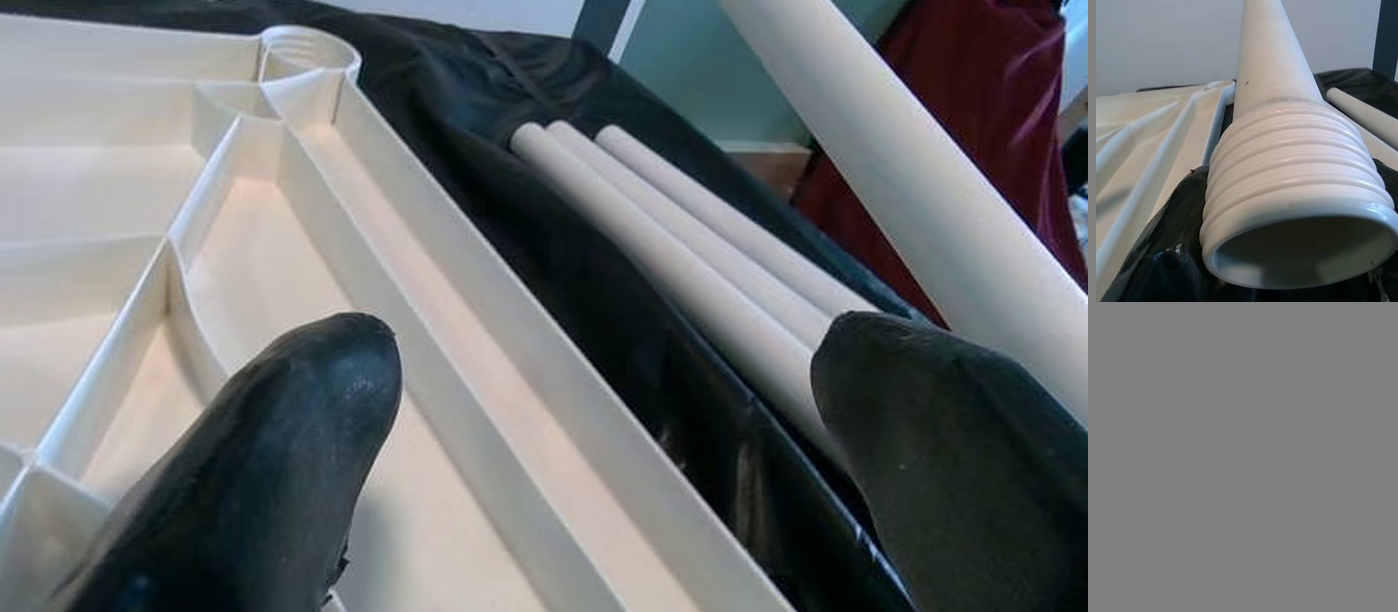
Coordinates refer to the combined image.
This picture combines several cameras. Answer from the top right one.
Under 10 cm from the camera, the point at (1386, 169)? yes
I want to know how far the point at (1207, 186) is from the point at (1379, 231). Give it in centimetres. The point at (1207, 186) and the point at (1379, 231) sit about 4.4 cm from each other.
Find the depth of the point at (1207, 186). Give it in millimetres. The camera sees the point at (1207, 186) at a depth of 66 mm.
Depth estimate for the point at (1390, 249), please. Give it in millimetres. The estimated depth of the point at (1390, 249) from the camera is 58 mm.
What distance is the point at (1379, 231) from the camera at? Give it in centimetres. The point at (1379, 231) sits 5.9 cm from the camera.
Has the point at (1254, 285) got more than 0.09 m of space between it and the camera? no
